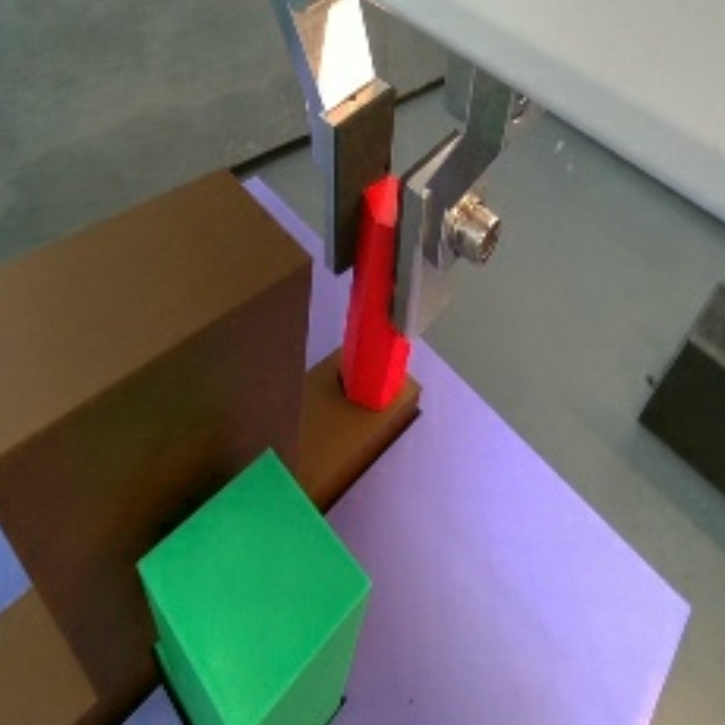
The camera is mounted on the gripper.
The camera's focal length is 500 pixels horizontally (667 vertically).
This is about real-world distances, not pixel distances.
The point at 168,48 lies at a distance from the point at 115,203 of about eight centimetres.
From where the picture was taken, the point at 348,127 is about thirteen centimetres away.
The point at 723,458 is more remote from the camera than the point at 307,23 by fourteen centimetres.
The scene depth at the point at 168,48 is thirty-one centimetres.
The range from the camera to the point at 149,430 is eight centimetres.
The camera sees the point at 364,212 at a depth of fourteen centimetres.
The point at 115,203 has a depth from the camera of twenty-nine centimetres.
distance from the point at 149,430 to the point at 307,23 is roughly eight centimetres
